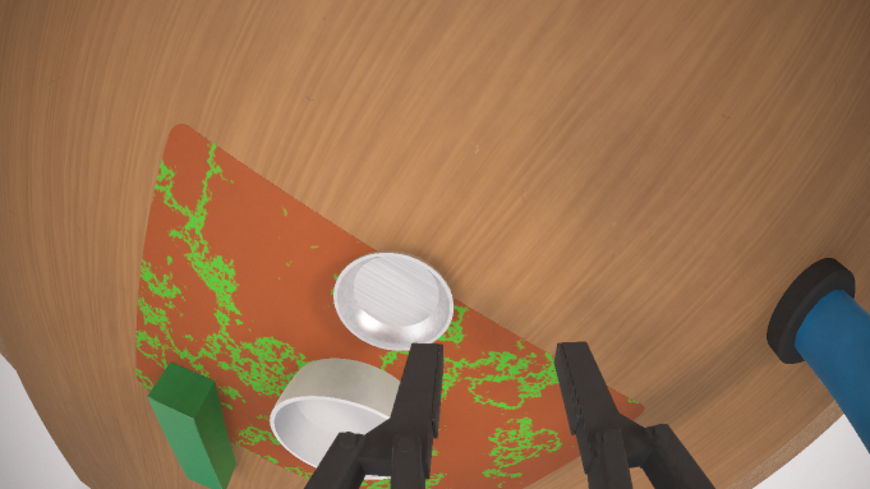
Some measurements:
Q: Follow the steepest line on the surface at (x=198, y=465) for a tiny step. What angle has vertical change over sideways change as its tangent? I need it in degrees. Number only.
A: 0
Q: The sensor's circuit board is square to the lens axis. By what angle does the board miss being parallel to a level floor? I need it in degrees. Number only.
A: 28
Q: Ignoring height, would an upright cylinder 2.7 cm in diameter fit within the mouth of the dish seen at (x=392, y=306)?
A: yes
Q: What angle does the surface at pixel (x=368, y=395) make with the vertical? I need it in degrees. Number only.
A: 6
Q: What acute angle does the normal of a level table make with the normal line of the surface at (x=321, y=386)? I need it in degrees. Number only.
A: 84
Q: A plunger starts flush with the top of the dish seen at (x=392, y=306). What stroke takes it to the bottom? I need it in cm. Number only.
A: 1.1
